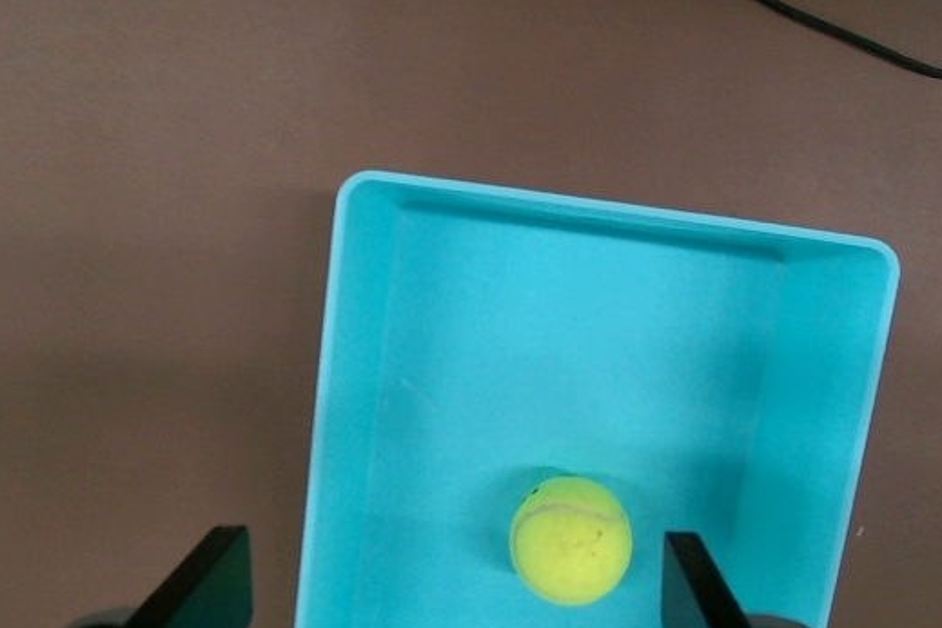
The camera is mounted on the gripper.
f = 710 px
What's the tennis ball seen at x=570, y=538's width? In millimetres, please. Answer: The tennis ball seen at x=570, y=538: about 62 millimetres.
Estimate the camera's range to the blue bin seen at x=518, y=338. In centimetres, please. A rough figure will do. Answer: It's about 40 centimetres away.
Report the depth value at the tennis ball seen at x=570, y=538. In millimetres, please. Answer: Roughly 351 millimetres from the viewpoint.
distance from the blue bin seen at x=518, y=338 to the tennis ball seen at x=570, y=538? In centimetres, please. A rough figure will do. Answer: About 11 centimetres apart.
